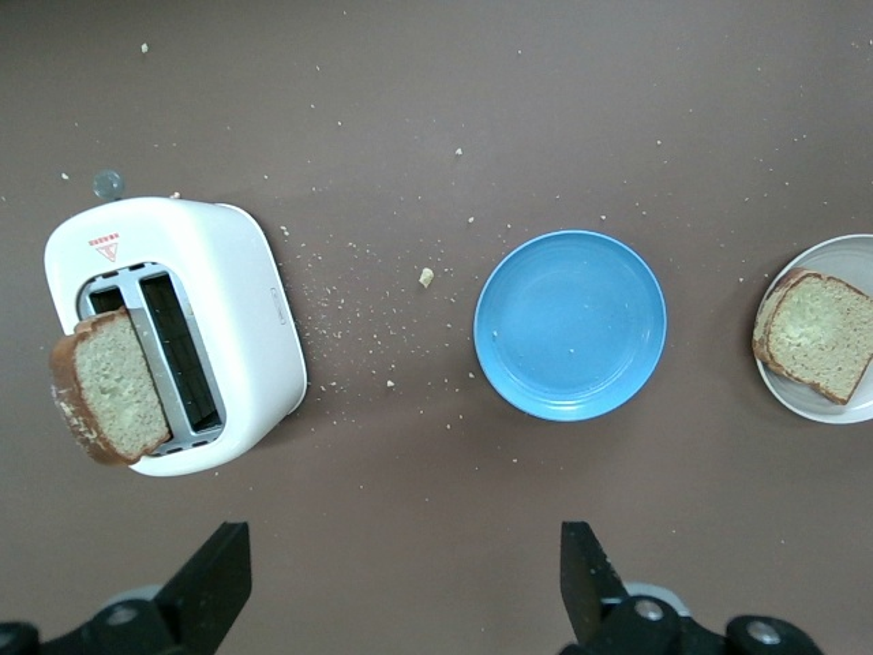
1. Give the position of the toaster in the camera frame (x forward, y left, z up), in inches.
(15.7, 7.6, 2.0)
